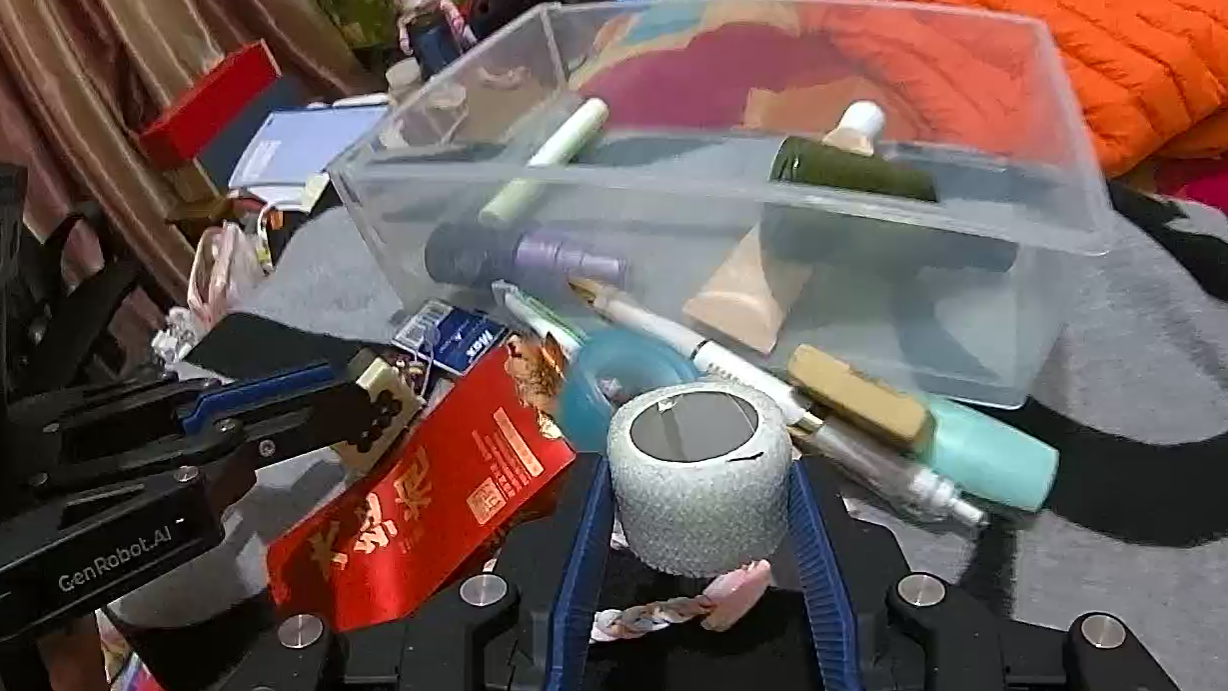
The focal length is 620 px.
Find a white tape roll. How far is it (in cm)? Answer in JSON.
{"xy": [697, 454], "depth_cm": 11.8}
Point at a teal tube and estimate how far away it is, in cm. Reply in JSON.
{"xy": [997, 463], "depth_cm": 15.1}
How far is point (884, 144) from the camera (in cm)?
28.3
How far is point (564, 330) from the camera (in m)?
0.206
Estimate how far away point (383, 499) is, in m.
0.175
